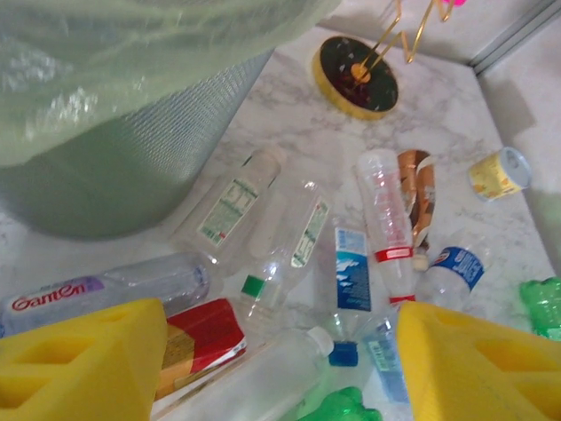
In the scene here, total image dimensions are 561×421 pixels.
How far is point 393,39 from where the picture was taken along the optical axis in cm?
66.8

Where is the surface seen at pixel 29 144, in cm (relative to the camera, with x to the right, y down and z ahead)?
(-7.2, -1.9, 9.9)

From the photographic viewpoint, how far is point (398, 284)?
428 mm

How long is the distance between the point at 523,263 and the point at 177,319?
1.878 ft

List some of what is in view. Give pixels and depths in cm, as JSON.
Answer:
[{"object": "bin", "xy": [130, 51], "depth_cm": 9.5}]

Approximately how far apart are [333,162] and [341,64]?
6.85 inches

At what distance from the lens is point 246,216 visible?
0.345 metres

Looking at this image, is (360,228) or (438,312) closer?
(438,312)

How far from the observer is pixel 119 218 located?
286 millimetres

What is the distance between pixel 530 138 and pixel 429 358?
2.653ft

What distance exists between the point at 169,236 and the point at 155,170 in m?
0.158

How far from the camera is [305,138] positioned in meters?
0.489

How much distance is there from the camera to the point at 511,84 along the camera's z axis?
2.417 ft

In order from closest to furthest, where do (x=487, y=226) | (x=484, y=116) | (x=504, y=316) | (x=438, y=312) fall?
(x=438, y=312)
(x=504, y=316)
(x=487, y=226)
(x=484, y=116)

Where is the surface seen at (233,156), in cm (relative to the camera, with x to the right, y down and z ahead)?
(-5.9, -6.6, 43.1)

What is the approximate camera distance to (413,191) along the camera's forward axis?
464mm

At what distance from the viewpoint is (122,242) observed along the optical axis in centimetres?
34.3

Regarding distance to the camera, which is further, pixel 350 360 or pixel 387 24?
pixel 387 24
